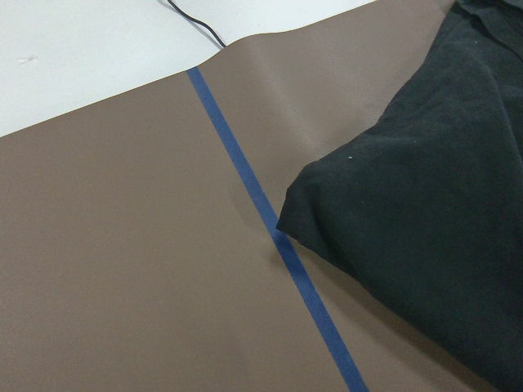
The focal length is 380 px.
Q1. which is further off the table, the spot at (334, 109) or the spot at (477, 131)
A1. the spot at (477, 131)

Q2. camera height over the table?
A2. 24.6 centimetres

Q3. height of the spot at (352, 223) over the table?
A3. 2.6 centimetres

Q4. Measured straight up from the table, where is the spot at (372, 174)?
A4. 3.1 centimetres

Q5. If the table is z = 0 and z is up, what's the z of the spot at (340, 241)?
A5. 2.2 centimetres

